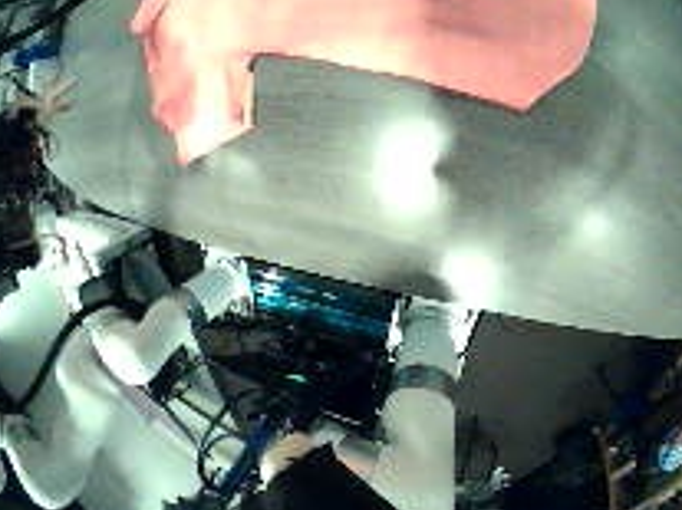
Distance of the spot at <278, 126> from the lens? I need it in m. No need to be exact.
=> Depth: 0.28 metres.
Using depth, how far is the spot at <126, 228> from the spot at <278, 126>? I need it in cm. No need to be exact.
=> About 193 centimetres.
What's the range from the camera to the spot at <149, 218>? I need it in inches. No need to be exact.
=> Somewhere near 18 inches.
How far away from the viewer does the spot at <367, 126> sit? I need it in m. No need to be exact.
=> Around 0.25 metres.
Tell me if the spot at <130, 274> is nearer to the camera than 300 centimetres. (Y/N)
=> Y
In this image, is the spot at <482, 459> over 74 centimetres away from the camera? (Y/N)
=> Y
